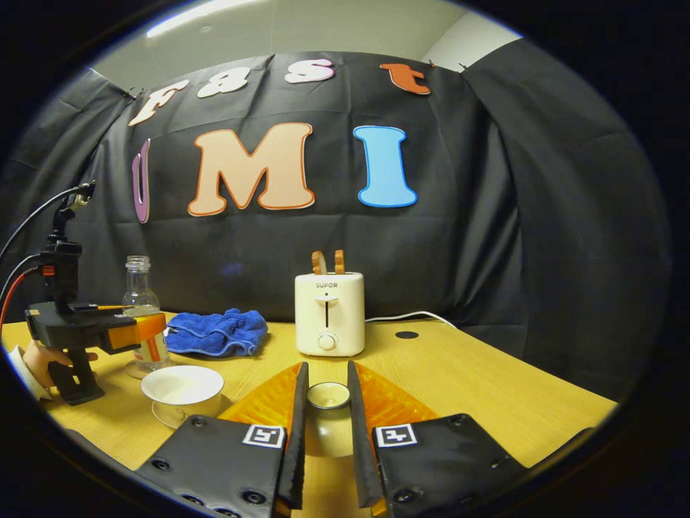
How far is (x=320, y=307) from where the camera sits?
399mm

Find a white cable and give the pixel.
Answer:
(406,315)

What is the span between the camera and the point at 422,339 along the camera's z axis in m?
0.481

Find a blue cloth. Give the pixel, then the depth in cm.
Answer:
(216, 332), 37.9 cm

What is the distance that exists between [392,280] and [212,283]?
1.779ft

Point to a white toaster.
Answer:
[330, 314]

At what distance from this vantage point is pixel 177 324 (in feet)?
1.466

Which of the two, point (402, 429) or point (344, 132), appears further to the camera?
point (344, 132)

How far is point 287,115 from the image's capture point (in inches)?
24.30

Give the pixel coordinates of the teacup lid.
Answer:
[328, 397]

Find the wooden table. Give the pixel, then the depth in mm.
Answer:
[481,388], 228 mm

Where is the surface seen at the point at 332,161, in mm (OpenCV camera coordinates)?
(-33, -327, 631)

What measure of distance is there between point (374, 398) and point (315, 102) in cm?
87.8

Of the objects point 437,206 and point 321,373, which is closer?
point 321,373

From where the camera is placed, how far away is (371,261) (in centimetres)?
63.8

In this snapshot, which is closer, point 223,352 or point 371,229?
point 223,352

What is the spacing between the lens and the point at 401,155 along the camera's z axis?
63.1 centimetres

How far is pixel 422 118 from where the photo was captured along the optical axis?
0.637m

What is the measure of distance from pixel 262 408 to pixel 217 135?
2.737 feet

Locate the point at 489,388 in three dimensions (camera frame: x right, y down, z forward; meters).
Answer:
(0.201, 0.196, 0.222)

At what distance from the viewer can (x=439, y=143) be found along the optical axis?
62.6 cm

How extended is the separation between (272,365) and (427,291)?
47.5 cm

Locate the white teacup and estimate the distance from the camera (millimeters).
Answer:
[182, 385], 161 millimeters
